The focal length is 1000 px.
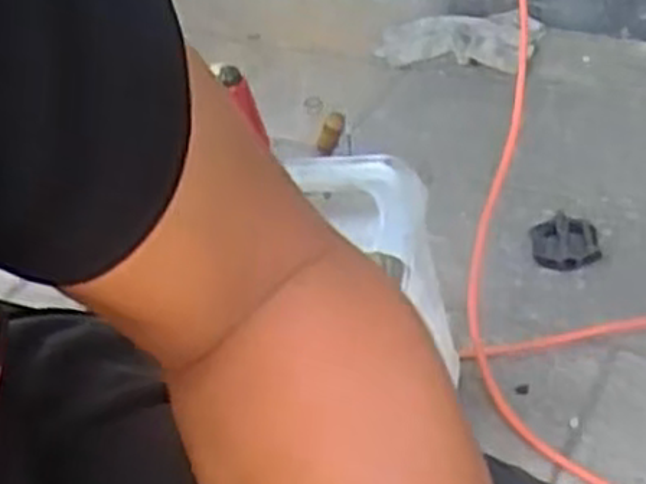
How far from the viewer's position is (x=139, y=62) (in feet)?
1.009

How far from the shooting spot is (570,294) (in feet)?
3.872

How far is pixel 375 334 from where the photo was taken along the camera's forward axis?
1.117 feet

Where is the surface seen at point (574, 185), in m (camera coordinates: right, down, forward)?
(0.353, -0.081, 1.369)

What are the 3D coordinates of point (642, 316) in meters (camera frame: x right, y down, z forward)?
(0.369, 0.087, 1.114)

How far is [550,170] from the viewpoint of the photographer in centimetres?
140.5

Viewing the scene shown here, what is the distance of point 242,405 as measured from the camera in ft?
1.110

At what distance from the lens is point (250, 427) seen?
0.335m

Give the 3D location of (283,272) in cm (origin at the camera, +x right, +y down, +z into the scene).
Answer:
(-1.1, 1.0, 34.9)

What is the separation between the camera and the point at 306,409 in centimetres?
32.4

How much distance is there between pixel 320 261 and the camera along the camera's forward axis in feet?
1.175

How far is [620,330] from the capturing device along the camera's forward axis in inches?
43.35
